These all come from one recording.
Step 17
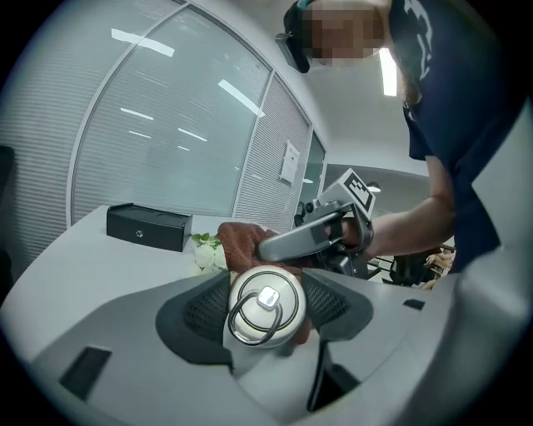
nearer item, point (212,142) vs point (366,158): Point (212,142)
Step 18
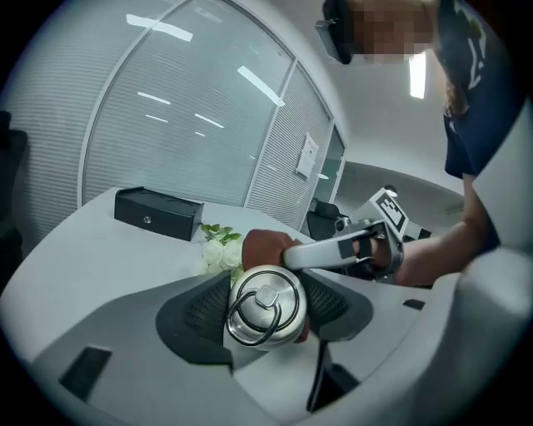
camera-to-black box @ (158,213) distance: 27 centimeters
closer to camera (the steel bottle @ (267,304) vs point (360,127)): The steel bottle @ (267,304)
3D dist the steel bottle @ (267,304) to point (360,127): 362 centimeters
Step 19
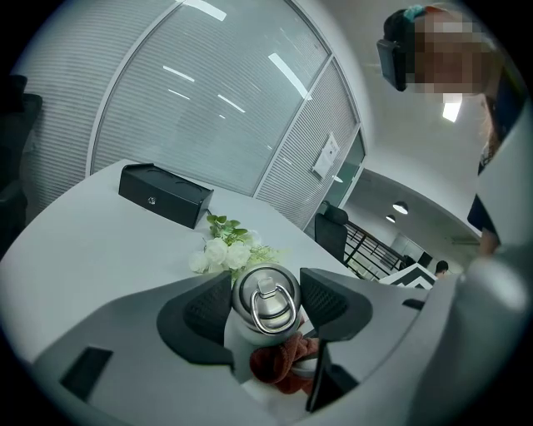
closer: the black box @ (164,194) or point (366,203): The black box @ (164,194)
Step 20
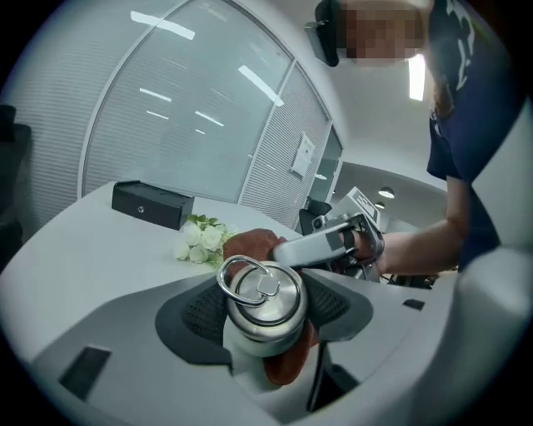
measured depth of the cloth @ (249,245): 12 centimeters
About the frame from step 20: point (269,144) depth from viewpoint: 106 centimeters
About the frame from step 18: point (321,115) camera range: 139 centimeters
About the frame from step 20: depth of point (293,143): 126 centimeters
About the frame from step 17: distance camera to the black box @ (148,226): 26 centimeters
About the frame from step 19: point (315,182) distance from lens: 145 centimeters
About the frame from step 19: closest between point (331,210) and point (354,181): Point (331,210)
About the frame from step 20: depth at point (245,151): 94 centimeters
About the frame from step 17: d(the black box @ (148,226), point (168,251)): 9 centimeters
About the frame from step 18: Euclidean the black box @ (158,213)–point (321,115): 201 centimeters
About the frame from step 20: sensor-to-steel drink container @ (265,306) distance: 7 centimeters
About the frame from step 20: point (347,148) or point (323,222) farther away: Point (347,148)
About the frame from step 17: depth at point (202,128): 70 centimeters
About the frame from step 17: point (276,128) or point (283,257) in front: Point (283,257)
